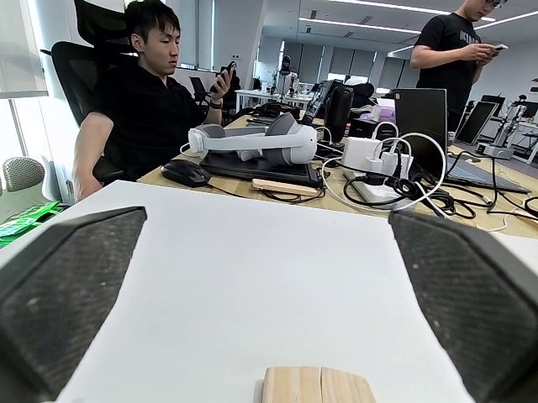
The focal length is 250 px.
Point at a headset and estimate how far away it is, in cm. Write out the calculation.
Pixel: (288, 143)
Opposite edges: (189, 139), (316, 139)
Size in pixels = 316 - 189 = 127 px
Actual size ≈ 28.0 cm
Depth = focal length × actual size / size in pixels = 250 × 28.0 / 127 = 55.1 cm
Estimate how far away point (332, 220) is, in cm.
42.6
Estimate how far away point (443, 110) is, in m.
0.663
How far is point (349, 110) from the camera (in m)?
1.079
